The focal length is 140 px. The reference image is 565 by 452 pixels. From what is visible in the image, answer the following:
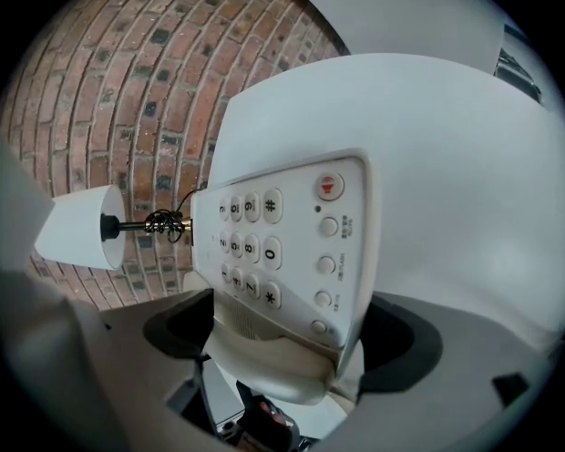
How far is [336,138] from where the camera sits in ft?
0.396

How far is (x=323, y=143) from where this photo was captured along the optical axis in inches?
5.17

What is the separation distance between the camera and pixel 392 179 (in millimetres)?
104

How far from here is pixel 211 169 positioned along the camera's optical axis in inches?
12.34

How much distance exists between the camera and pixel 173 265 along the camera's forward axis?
38.1 centimetres

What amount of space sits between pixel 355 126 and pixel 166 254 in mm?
531

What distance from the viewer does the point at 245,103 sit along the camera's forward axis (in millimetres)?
208

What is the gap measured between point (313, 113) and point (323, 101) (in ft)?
0.062

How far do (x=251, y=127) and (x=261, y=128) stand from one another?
0.097 ft

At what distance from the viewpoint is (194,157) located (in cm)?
29.4

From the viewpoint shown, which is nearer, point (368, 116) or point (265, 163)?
point (368, 116)

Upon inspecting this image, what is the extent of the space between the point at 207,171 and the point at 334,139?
1.106 feet

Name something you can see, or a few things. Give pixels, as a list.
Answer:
- telephone [282, 241]

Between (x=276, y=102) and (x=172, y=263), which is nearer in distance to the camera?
(x=276, y=102)

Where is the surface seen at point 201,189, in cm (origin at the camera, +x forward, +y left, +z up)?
(34.4, 22.4, 10.3)

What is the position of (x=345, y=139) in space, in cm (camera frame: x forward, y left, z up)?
(11.5, -6.2, 8.4)

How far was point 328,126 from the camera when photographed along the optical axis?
0.124 metres

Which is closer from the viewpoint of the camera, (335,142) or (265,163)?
(335,142)
